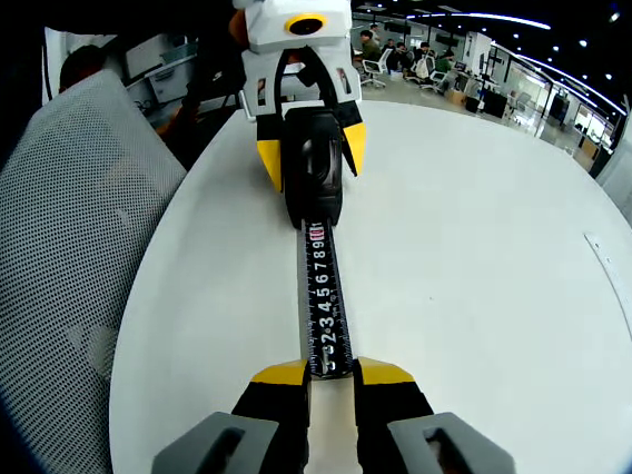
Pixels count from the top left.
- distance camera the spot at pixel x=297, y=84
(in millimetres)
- 882 millimetres
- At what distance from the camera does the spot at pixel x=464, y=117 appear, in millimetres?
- 469 millimetres
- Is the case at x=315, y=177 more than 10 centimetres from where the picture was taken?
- yep
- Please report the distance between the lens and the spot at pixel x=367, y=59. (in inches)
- 119.3 inches
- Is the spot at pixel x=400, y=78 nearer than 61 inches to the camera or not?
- nope
